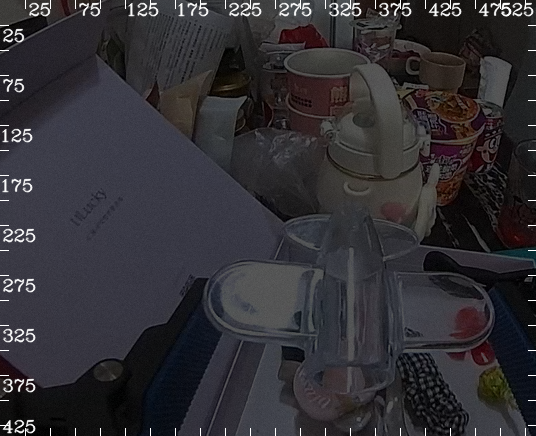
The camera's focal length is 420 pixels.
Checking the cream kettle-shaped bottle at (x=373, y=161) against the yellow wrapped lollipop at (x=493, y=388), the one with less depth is the yellow wrapped lollipop.
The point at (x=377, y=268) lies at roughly 0.106 m from the camera.
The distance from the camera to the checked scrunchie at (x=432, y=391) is 0.265 m.
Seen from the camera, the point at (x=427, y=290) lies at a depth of 0.107 m.
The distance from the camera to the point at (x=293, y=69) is 0.379 m.
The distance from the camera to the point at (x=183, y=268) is 0.280 m.
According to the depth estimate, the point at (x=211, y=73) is 0.454 m from the camera.
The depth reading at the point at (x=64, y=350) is 0.206 m.
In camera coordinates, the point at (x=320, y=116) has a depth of 0.389 m.
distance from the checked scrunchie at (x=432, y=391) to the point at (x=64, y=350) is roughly 0.238 m
